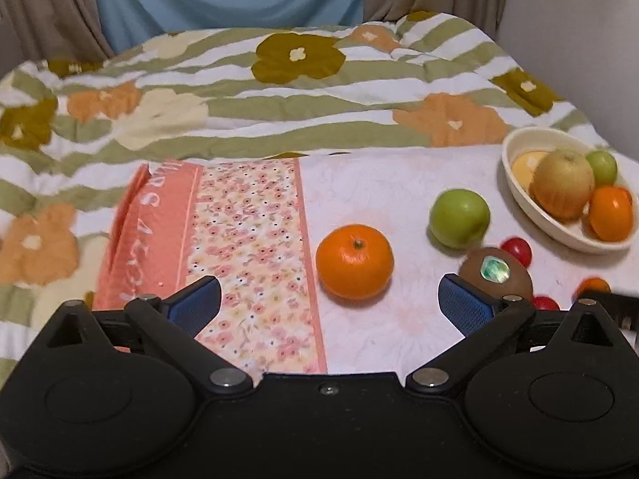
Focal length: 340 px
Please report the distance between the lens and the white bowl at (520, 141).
approximately 37.5 centimetres
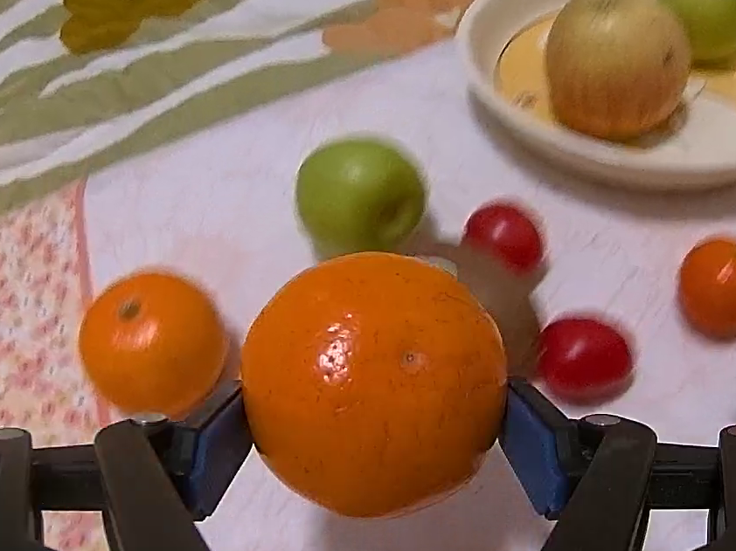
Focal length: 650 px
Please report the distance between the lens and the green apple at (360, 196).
approximately 25.1 centimetres
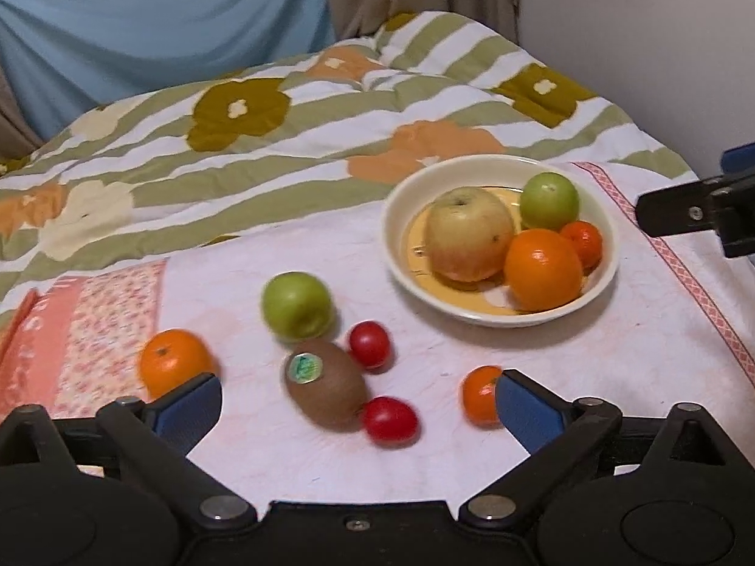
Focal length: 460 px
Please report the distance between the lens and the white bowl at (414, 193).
approximately 40.8 centimetres
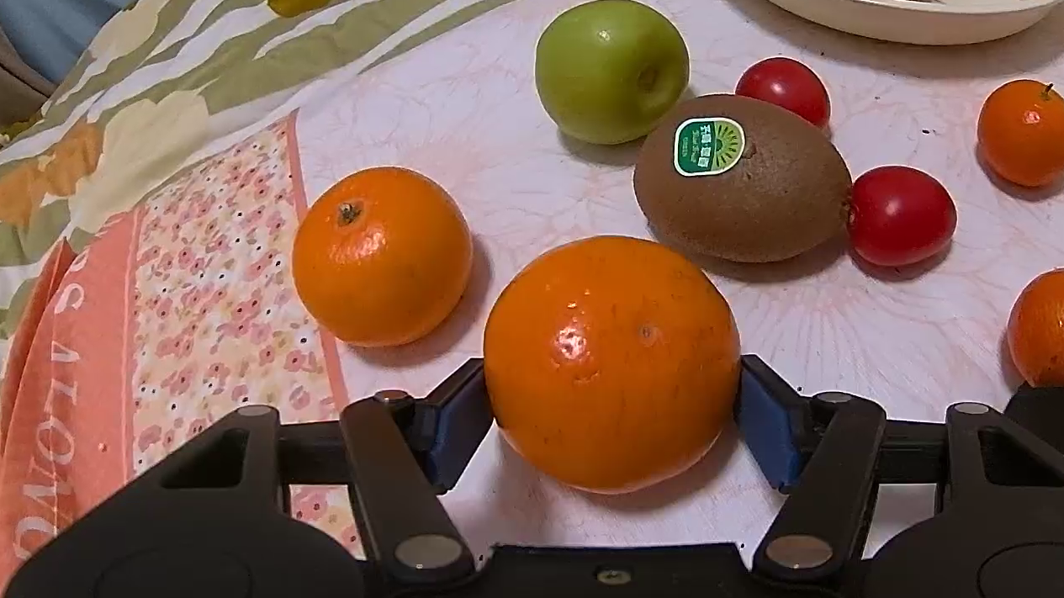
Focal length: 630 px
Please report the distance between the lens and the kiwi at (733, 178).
approximately 16.8 centimetres
